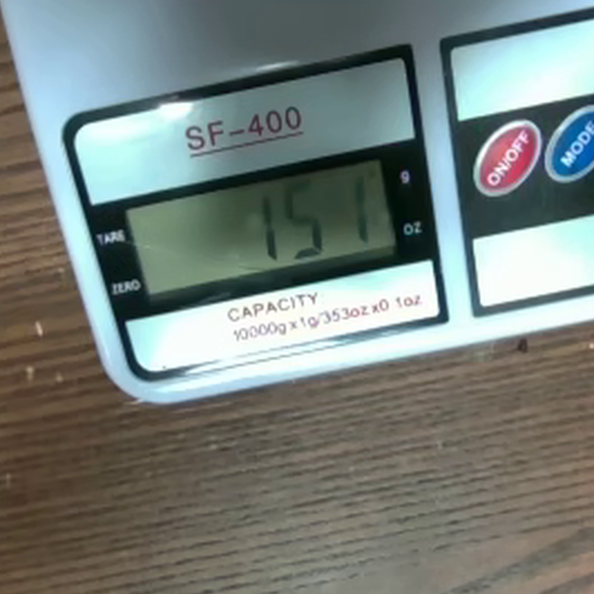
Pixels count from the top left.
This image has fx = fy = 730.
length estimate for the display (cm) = 5.1
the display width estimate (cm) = 1.8
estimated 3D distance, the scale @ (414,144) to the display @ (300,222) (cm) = 2.7
